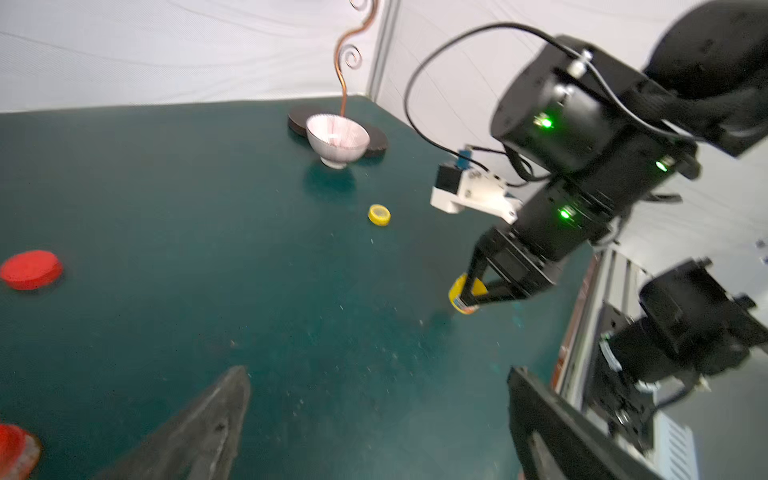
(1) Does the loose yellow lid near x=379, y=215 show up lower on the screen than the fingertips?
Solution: no
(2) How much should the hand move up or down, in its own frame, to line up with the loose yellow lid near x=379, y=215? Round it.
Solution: down by 3in
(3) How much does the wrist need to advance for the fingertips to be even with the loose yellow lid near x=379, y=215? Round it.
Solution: approx. 13in
